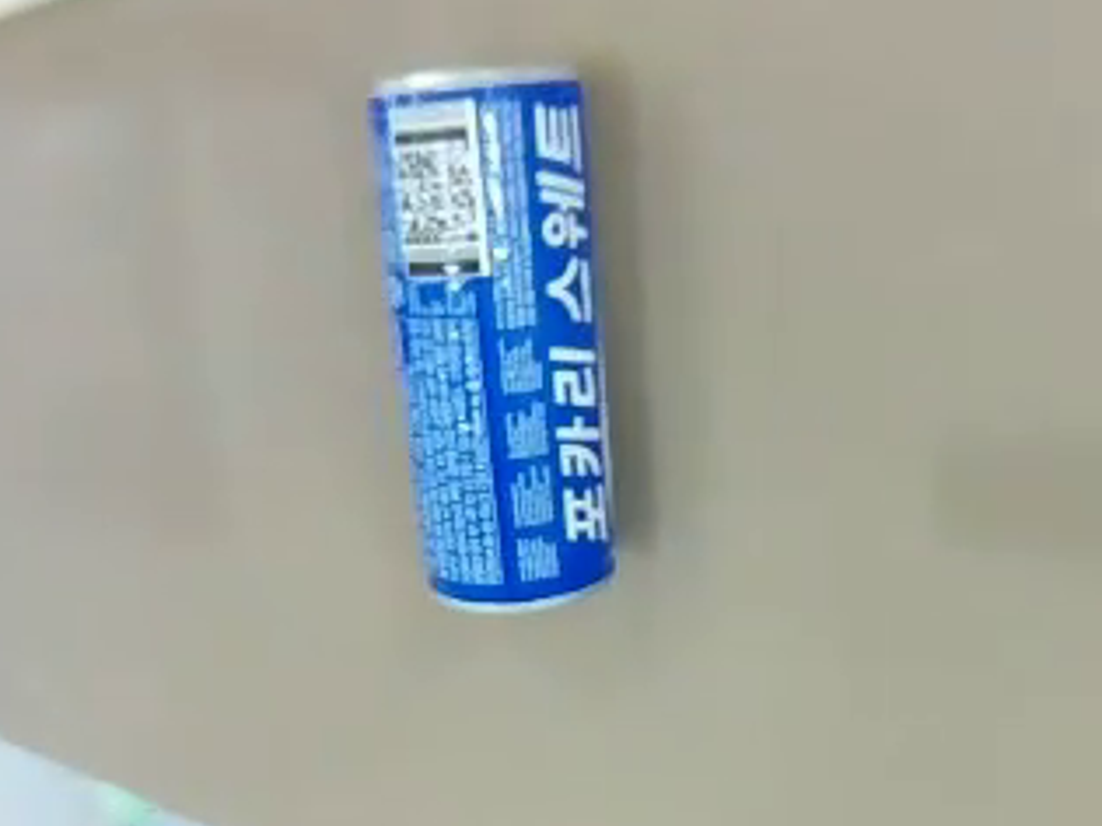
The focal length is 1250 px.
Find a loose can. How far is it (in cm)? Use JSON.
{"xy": [495, 334], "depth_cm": 30.4}
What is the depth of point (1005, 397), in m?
0.293
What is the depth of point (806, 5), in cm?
27.9
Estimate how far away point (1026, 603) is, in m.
0.310
